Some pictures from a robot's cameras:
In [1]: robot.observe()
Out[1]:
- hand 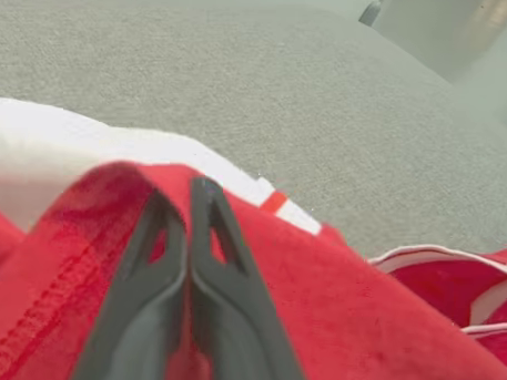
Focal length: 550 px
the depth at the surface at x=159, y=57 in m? Approximately 0.335 meters.
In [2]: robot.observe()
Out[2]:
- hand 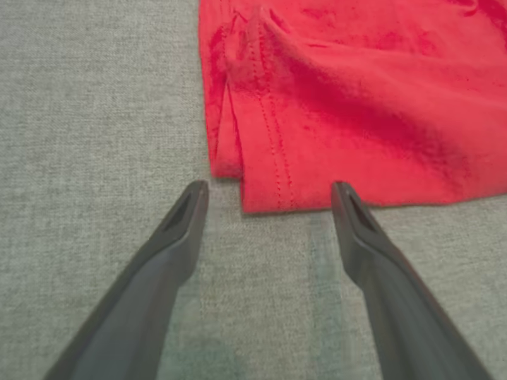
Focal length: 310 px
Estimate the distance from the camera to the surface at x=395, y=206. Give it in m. Approximately 0.124 meters.
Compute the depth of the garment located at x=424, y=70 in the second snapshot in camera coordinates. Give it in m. Approximately 0.142 meters.
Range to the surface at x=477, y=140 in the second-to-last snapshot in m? Approximately 0.477 meters.
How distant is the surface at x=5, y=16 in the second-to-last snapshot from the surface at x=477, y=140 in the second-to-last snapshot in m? Approximately 0.380 meters.
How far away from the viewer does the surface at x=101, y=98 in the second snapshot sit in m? Approximately 0.121 meters.
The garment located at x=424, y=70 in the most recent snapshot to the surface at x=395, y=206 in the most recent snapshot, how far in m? Approximately 0.071 meters.
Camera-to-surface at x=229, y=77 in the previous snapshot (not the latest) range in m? Approximately 0.356 meters.
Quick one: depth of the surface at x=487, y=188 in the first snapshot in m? Approximately 0.415 meters.
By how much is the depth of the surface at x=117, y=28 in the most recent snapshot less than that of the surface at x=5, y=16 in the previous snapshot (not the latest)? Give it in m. 0.150 meters.
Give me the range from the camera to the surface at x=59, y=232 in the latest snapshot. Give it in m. Approximately 0.102 meters.
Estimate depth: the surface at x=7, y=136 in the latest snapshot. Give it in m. Approximately 0.111 meters.
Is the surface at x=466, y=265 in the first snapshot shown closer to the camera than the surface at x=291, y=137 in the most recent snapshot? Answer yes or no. No.
